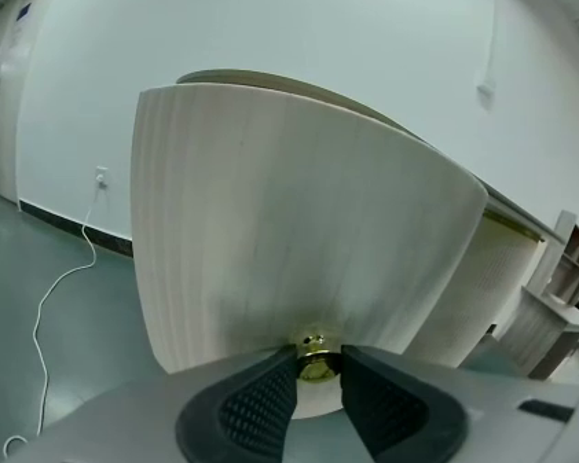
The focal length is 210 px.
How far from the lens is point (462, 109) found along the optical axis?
2.178 feet

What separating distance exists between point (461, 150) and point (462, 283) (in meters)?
0.630

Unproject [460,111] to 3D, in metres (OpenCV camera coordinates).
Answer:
(0.735, -0.551, 0.670)

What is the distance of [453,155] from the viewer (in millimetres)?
738

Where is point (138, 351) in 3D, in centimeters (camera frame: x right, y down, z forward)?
(-57.1, 42.8, 61.9)

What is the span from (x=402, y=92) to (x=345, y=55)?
27.5 centimetres

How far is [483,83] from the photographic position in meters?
0.582

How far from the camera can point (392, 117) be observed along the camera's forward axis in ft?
2.404

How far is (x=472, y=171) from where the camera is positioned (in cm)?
74.1

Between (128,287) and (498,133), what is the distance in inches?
76.47

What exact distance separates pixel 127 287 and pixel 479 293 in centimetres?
144.5

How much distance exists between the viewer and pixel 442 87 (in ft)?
2.138

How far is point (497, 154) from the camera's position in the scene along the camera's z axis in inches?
27.27

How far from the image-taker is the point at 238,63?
0.735 m

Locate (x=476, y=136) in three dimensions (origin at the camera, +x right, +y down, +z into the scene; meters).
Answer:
(0.845, -0.459, 0.689)

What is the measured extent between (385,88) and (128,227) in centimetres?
140.3

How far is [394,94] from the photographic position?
0.701 metres

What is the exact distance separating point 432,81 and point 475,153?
385mm
